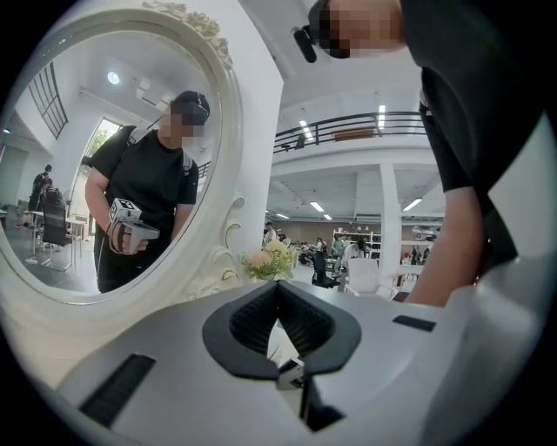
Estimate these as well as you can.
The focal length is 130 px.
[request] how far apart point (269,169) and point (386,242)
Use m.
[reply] 2.04 m.
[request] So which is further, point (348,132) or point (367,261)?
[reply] Point (348,132).
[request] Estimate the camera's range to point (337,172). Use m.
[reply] 2.44 m.
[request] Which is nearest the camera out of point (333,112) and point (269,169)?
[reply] Point (269,169).
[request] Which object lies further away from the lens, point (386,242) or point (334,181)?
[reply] Point (334,181).
